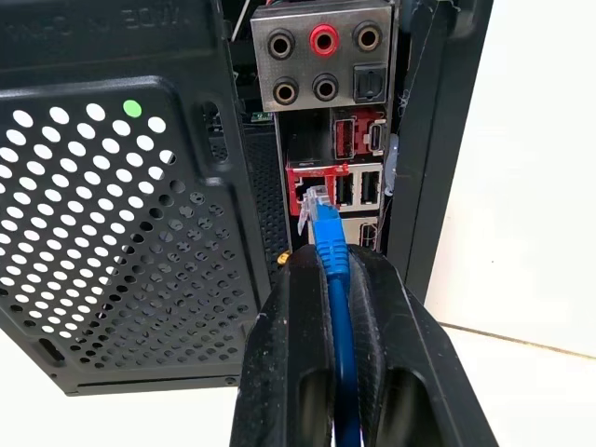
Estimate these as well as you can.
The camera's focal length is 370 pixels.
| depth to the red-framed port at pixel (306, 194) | 131 mm |
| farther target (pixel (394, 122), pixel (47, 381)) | pixel (47, 381) |
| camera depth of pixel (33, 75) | 98 mm |
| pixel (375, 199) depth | 134 mm |
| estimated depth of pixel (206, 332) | 174 mm |
